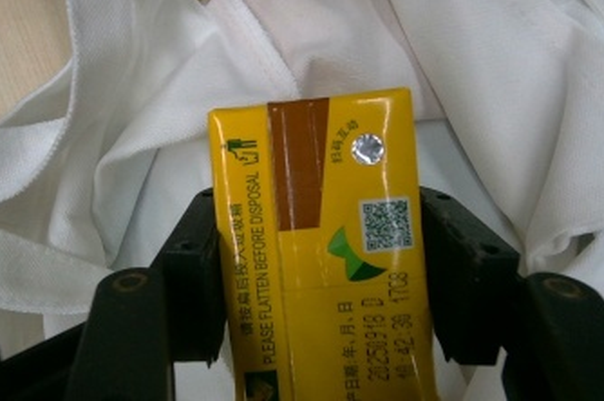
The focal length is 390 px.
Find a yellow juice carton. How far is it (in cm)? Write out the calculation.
Location: (317, 203)
Edge pixels: (223, 260), (422, 243)
Size in the image = √((422 - 223)² + (260 - 243)²) = 200 px
Actual size ≈ 3.7 cm
Depth = focal length · actual size / size in the image = 390 · 3.7 / 200 = 7.2 cm
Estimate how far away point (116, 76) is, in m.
0.13
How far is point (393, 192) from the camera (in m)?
0.07
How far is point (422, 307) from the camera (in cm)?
7.3
